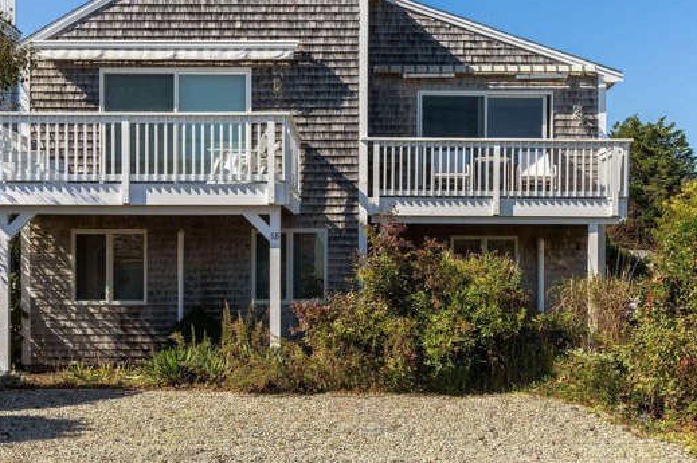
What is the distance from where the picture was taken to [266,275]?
1503 cm

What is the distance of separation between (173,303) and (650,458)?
921 centimetres

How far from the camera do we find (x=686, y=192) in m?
15.0

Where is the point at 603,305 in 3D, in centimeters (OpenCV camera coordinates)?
(365, 106, 1214)

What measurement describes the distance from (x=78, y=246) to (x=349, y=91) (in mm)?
5437

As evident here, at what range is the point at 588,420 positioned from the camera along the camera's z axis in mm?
9532

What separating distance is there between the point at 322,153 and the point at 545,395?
5938mm

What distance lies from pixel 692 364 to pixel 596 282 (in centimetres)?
401

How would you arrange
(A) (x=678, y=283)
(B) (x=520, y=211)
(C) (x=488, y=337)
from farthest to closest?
(B) (x=520, y=211) > (C) (x=488, y=337) > (A) (x=678, y=283)

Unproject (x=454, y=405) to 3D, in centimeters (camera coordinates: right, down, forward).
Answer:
(132, 216, 1055)

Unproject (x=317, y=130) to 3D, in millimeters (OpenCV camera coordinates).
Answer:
(-539, -1768, 14938)

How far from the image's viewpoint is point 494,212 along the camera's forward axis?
1421cm

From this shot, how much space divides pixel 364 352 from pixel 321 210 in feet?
12.7

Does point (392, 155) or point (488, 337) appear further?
point (392, 155)

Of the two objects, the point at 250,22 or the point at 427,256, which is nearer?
the point at 427,256

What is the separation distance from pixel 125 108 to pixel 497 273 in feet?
23.7

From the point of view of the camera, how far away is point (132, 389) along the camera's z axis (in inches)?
463

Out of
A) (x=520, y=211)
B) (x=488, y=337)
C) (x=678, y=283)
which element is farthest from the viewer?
(x=520, y=211)

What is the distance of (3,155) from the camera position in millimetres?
12658

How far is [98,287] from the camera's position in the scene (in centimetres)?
1491

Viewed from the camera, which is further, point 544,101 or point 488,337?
point 544,101

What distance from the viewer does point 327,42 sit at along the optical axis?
49.2 feet

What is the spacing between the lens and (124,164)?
12621 mm
